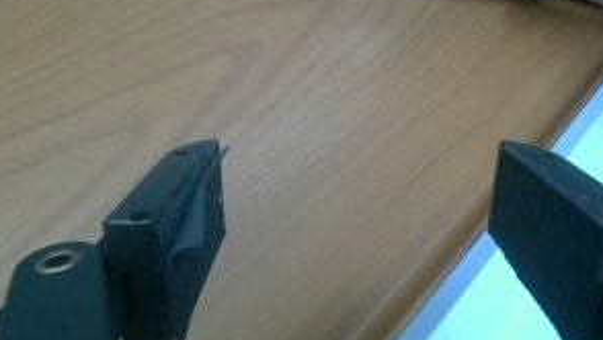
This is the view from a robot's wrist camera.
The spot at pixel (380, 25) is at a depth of 21.3 cm.
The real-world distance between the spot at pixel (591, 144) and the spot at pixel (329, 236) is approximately 12.4 cm.
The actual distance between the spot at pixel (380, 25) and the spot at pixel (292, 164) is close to 9.0 cm.
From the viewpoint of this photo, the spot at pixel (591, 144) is 18.7 cm away.
